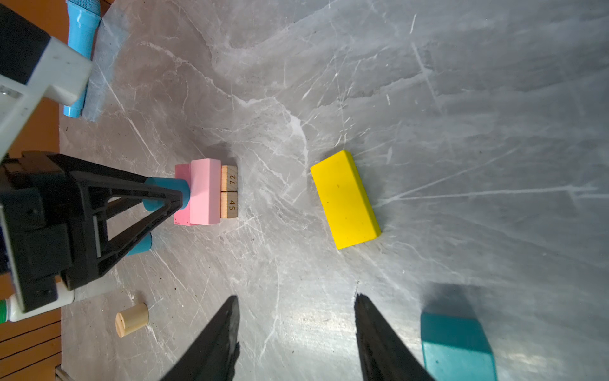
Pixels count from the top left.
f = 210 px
The gap from the gripper tips to the tan bars seen at (229, 191) is around 15 cm.
Horizontally, the pink bars seen at (205, 191) is offset from the gripper to the left.
In the pointing direction, the distance still to close between the jaws and the pink bars seen at (205, 191) is 12 cm.
